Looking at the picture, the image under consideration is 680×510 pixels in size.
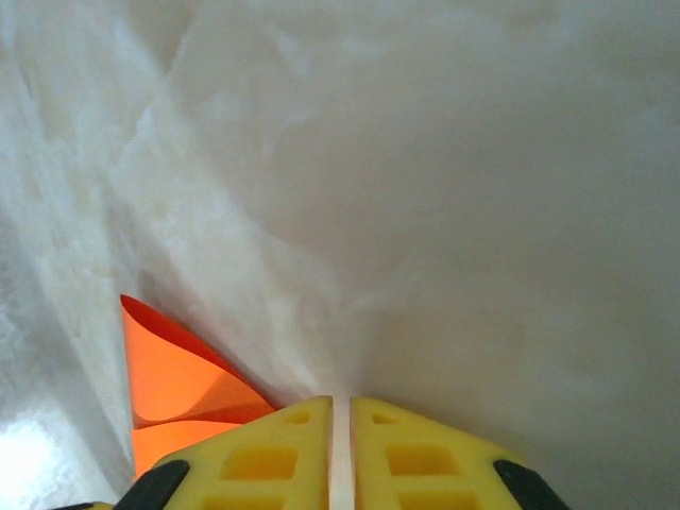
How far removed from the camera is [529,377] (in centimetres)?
7.0

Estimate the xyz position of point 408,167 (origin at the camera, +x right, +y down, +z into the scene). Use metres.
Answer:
(0.012, -0.016, 0.074)

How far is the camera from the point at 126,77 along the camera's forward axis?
0.120 meters

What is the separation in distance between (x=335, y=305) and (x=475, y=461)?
4.2 centimetres

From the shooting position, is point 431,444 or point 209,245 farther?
point 209,245

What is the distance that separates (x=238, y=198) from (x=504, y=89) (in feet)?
0.215

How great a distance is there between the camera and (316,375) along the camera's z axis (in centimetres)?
10.2

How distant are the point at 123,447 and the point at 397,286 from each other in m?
0.188

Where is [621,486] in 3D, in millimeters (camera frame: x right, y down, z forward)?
(44, 36, 65)

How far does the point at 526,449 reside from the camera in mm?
74

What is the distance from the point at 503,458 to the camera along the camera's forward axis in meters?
0.064

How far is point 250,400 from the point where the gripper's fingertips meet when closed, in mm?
36

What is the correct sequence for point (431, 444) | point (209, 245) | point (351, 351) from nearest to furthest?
point (431, 444), point (351, 351), point (209, 245)

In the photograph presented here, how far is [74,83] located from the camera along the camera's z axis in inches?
5.50

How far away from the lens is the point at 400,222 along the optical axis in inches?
3.06

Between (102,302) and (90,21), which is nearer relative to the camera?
(90,21)

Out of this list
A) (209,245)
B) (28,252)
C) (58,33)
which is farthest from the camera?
(28,252)

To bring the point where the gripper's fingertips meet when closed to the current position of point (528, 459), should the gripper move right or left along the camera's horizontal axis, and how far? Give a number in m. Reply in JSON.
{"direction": "right", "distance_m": 0.033}

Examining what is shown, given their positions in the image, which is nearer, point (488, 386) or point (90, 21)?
point (488, 386)

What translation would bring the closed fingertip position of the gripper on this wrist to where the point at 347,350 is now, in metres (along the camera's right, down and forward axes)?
(0.001, -0.015, 0.000)

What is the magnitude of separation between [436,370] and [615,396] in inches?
1.16

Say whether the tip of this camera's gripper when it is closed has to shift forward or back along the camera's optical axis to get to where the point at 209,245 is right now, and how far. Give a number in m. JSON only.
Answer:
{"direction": "forward", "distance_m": 0.023}

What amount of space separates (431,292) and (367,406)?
2.6 centimetres

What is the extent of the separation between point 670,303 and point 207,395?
0.117 m

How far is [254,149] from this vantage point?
9.6cm

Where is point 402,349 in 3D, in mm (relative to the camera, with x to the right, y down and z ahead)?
(13, 18, 85)

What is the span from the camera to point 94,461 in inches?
9.31
